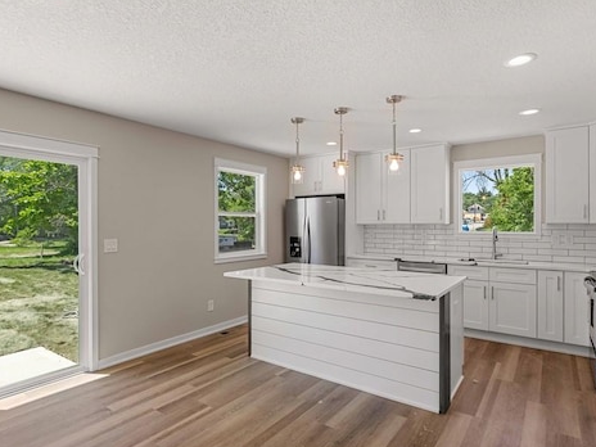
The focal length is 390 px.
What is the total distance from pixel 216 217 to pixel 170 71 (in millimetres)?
2381

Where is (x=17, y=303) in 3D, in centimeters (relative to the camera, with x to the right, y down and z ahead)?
(-227, 65, 313)

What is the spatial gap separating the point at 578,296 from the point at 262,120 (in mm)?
3550

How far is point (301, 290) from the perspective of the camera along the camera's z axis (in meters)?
3.50

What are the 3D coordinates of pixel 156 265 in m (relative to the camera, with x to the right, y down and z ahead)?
(-1.48, 0.43, 4.04)

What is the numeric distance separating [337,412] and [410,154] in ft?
11.2

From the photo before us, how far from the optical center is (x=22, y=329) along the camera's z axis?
3.17m

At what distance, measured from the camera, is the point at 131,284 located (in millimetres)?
3809

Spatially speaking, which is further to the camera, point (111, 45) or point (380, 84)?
point (380, 84)

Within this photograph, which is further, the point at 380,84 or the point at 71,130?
the point at 71,130

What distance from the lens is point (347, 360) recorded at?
3.20 metres

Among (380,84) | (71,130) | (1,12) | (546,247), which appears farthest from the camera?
(546,247)

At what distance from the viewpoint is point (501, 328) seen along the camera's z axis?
13.9 ft

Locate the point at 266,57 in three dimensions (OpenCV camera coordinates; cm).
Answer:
(-19, -102, 237)

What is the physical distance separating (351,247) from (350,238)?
0.13 meters

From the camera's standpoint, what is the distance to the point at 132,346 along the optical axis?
3.82m

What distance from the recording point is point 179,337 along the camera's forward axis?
4.26m

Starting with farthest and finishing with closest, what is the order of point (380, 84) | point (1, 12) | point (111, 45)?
1. point (380, 84)
2. point (111, 45)
3. point (1, 12)

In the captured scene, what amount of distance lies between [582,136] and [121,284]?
4.84 m

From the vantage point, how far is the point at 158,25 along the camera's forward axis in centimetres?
198

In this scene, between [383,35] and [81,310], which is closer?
[383,35]

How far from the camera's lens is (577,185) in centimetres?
406

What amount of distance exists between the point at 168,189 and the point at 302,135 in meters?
1.60
